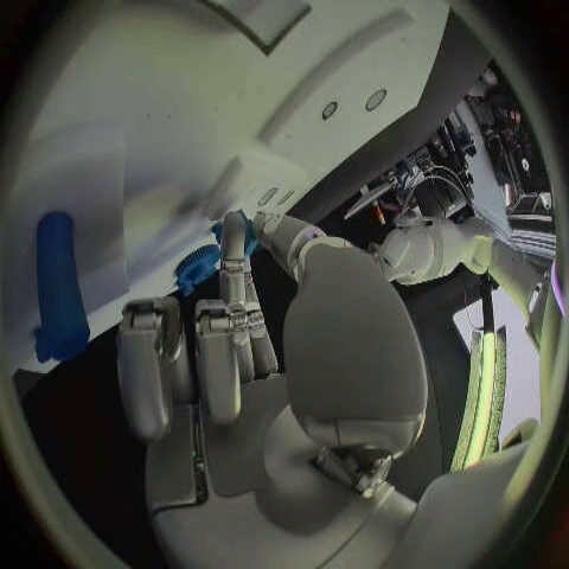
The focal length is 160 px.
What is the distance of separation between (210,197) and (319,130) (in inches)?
3.57

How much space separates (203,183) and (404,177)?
1.49 metres

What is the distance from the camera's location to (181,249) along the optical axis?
13.9 cm

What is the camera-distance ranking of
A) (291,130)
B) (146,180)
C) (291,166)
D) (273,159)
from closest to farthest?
1. (146,180)
2. (291,130)
3. (273,159)
4. (291,166)

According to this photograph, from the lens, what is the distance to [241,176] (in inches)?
3.99

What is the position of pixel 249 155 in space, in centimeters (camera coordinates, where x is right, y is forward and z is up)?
(-2.1, 9.3, 6.8)

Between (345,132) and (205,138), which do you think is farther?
(345,132)

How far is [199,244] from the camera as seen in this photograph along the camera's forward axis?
15.8cm

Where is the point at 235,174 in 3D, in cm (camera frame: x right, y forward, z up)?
(-3.1, 9.7, 5.9)

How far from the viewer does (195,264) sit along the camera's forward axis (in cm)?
16.5

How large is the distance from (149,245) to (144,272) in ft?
0.12

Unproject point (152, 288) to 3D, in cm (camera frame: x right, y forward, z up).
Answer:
(-15.5, 15.6, -0.5)

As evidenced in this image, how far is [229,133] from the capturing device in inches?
2.69

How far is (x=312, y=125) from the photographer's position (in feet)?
0.28

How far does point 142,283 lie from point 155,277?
0.02m

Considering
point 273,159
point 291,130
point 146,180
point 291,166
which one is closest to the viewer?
point 146,180

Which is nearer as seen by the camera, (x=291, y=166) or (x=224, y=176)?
(x=224, y=176)

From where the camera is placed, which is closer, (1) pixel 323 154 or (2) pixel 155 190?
(2) pixel 155 190

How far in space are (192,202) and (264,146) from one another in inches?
2.31

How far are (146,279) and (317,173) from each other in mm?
217

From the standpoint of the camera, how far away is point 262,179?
123mm

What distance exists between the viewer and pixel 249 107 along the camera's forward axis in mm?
61

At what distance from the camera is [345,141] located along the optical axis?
133mm
